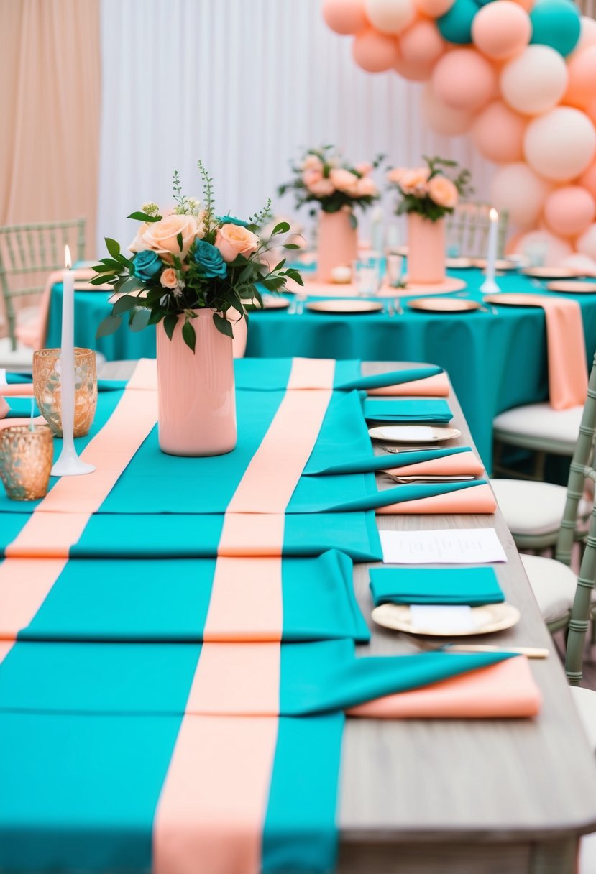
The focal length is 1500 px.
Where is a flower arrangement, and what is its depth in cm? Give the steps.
Position in the image: (190, 266)
Endpoints: (94, 283), (295, 245)
Size in the image = √((295 - 94)² + (283 - 245)²) = 205 px
Physical size ≈ 35.3 cm
Distance from the camera = focal length × physical size / size in the image = 1500 × 35.3 / 205 = 258.3 cm
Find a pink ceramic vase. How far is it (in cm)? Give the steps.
Position in the image: (195, 389)
Endpoints: (195, 311), (198, 454)
Size in the image = √((198 - 195)² + (454 - 311)²) = 143 px
Physical size ≈ 25.5 cm
Distance from the camera = focal length × physical size / size in the image = 1500 × 25.5 / 143 = 267.5 cm
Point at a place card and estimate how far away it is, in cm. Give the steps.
Position in the image: (442, 547)
Endpoints: (382, 546), (502, 546)
Size in the image = 502 - 382 = 120 px
Physical size ≈ 17.9 cm
Distance from the camera = focal length × physical size / size in the image = 1500 × 17.9 / 120 = 223.7 cm
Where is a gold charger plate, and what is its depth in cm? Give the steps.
Position in the image: (479, 617)
Endpoints: (372, 619), (519, 619)
Size in the image = 519 - 372 = 147 px
Physical size ≈ 19.7 cm
Distance from the camera = focal length × physical size / size in the image = 1500 × 19.7 / 147 = 201.0 cm
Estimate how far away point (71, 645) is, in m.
1.961
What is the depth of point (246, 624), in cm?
198.9
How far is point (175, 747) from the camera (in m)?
1.751
